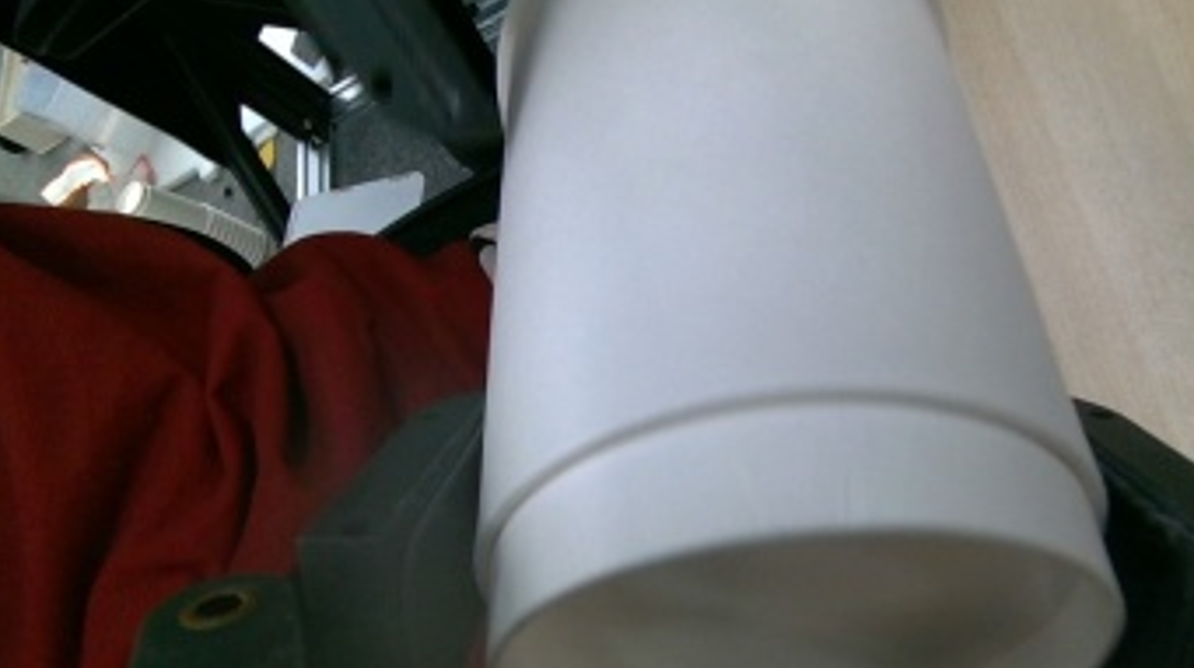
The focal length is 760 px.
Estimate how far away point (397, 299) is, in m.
0.33
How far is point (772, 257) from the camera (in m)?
0.07
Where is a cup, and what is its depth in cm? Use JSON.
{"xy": [775, 323], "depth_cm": 6.2}
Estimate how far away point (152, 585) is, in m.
0.25
